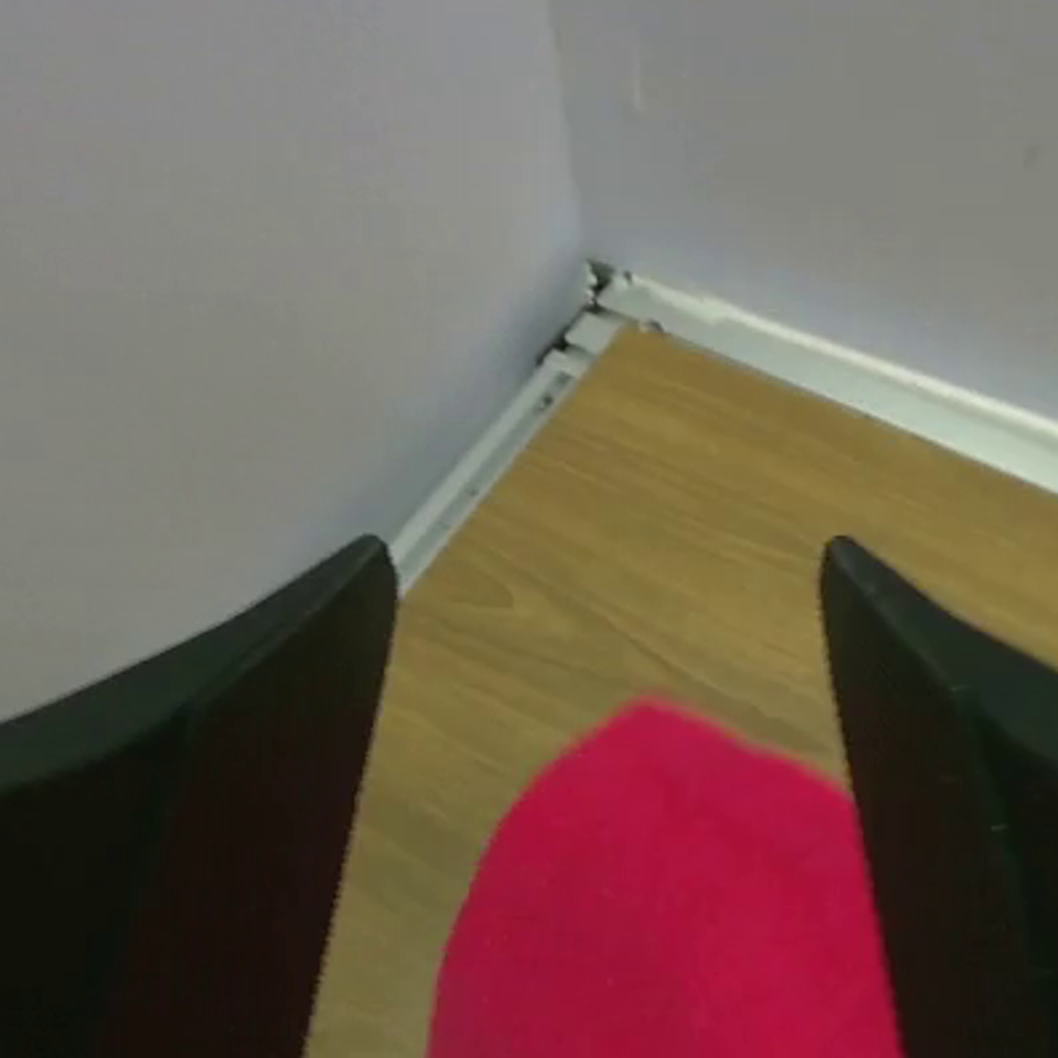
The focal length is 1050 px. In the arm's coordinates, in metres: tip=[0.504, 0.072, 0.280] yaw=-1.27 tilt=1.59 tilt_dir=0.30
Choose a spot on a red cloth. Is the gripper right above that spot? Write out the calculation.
Red cloth: at (667, 899)
Going straight down, the gripper lands at: (644, 987)
Error right in the picture ~ 0.007 m
Error up in the picture ~ 0.027 m
Picture right, in the arm's axes = (cos(yaw), sin(yaw)) = (cos(-1.27), sin(-1.27)) = (0.296, -0.955)
Picture up, in the arm's axes = (-sin(yaw), cos(yaw)) = (0.955, 0.296)
Move = error right * picture right + error up * picture up = 0.007 * (0.296, -0.955) + 0.027 * (0.955, 0.296) = (0.028, 0.001) m
New position = tip + move = (0.504, 0.072) + (0.028, 0.001) = (0.532, 0.073) m
Length of the move = sqrt(0.028**2 + 0.001**2) = 0.028 m
Lined up (within 0.02 m)? 0.028 >= 0.02, so no
